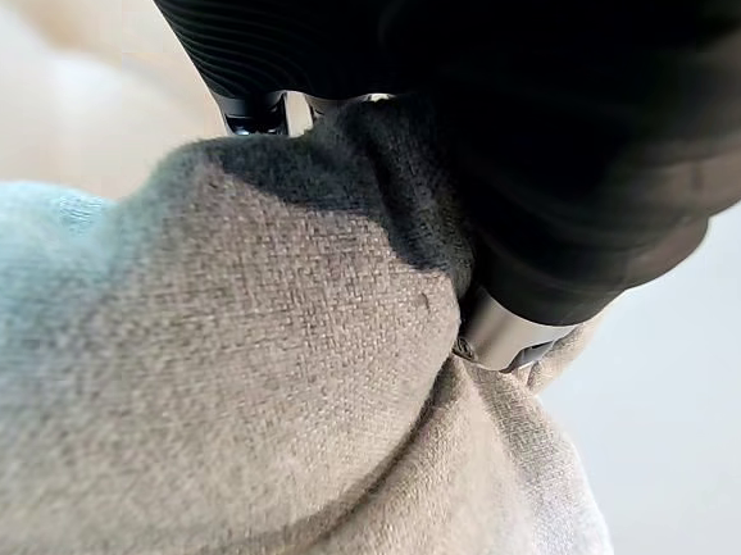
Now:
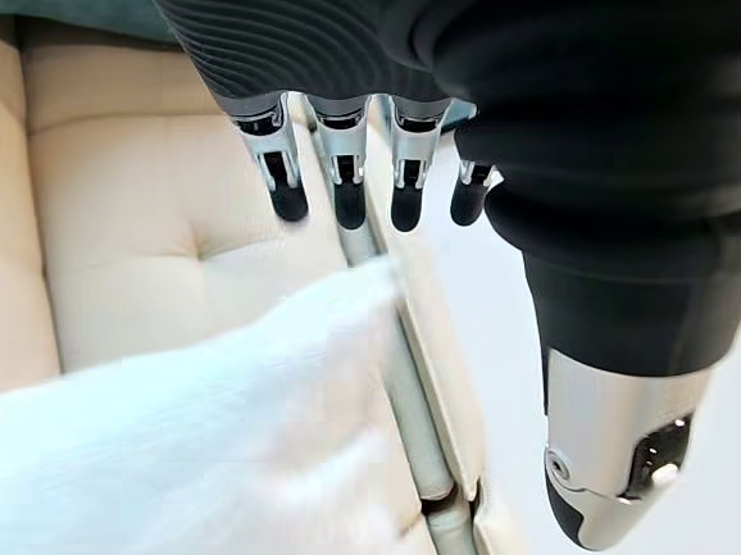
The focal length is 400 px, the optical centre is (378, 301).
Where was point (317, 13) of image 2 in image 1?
on the gripper
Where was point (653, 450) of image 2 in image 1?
on the gripper
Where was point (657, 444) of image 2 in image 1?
on the gripper
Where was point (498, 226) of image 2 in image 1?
on the gripper
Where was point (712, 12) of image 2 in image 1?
on the gripper
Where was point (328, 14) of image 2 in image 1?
on the gripper
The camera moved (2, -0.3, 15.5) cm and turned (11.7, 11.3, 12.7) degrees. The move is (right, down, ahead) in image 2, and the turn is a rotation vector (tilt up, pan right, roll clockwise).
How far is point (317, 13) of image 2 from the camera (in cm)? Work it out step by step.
Same point in image 1: it moves with the camera, so can't triangulate
Depth ~ 6.3 cm
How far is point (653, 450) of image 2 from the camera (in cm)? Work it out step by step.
Same point in image 1: it moves with the camera, so can't triangulate
Depth ~ 6.1 cm
